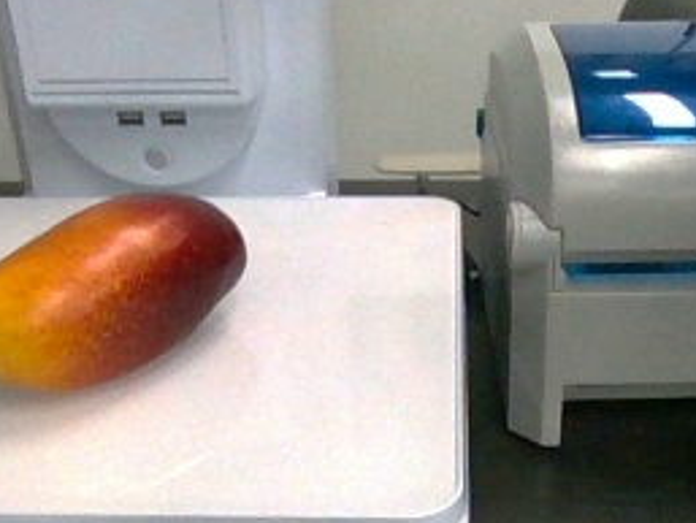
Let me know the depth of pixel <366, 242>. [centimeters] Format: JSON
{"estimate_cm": 53.2}
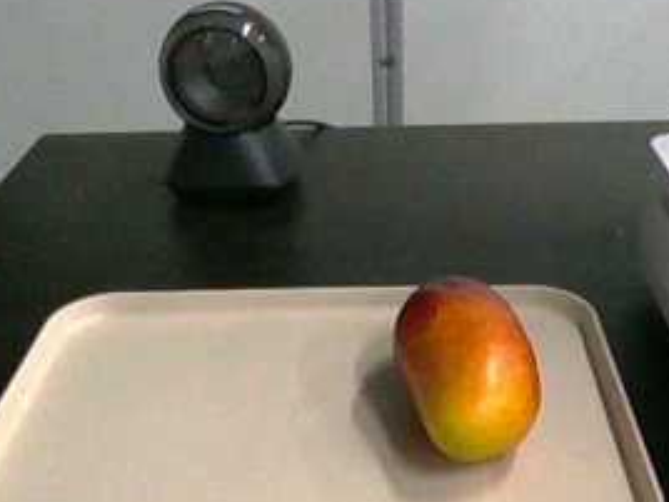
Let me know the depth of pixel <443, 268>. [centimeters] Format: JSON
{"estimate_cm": 62.7}
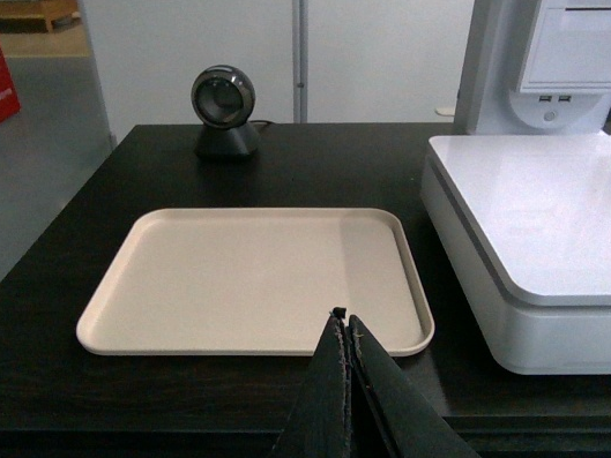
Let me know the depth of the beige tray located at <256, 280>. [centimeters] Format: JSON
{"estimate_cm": 46.1}
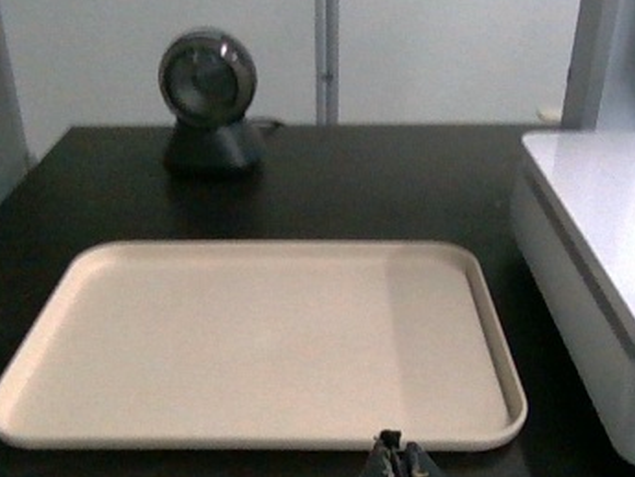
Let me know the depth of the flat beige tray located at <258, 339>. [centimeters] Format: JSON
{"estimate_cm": 48.7}
